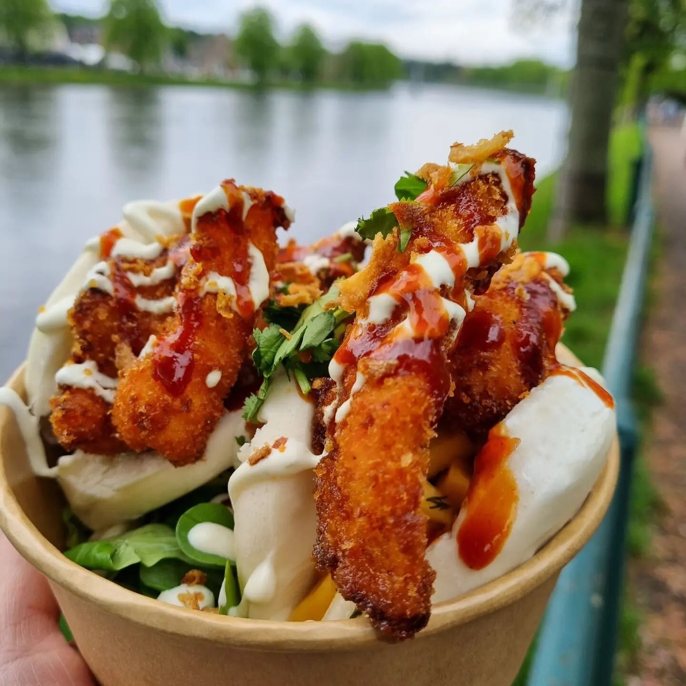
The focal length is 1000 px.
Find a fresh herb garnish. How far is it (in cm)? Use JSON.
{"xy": [292, 349], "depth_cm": 25.2}
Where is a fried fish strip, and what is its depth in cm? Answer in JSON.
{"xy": [404, 388], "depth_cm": 21.3}
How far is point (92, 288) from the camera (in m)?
0.275
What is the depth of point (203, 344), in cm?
26.1
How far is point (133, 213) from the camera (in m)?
0.304
